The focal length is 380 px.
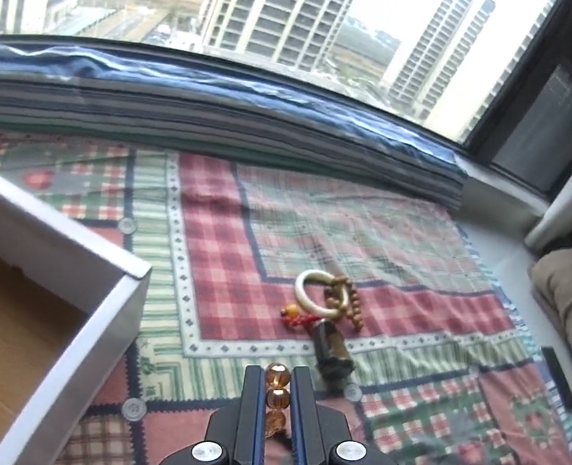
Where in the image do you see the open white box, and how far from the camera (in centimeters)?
(87, 332), 23.8 centimeters

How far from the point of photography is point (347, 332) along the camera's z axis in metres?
0.478

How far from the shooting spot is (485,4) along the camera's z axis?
28.87 inches

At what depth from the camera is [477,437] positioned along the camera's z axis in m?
0.420

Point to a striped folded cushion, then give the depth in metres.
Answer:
(180, 104), 0.581 metres

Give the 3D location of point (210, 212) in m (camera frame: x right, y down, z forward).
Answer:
(-0.110, -0.030, 0.543)

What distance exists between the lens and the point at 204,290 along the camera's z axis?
17.24 inches

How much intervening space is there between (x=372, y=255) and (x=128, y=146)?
0.441m

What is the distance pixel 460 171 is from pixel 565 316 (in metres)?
0.458

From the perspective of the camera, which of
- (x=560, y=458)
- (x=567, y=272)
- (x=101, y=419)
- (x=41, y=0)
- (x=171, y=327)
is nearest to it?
(x=101, y=419)

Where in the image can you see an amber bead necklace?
[277,396]

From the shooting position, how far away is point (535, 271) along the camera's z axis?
0.852 m

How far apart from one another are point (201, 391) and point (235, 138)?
0.442 meters

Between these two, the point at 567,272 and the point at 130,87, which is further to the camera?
the point at 567,272

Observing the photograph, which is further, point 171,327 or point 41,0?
point 41,0

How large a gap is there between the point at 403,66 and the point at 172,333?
797mm

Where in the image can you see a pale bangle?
(319, 292)

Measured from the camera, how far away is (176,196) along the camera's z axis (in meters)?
0.532

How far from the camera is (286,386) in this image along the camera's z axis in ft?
0.381

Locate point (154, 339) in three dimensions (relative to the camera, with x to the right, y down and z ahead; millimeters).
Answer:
(-137, 109, 361)

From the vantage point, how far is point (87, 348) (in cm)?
22.9
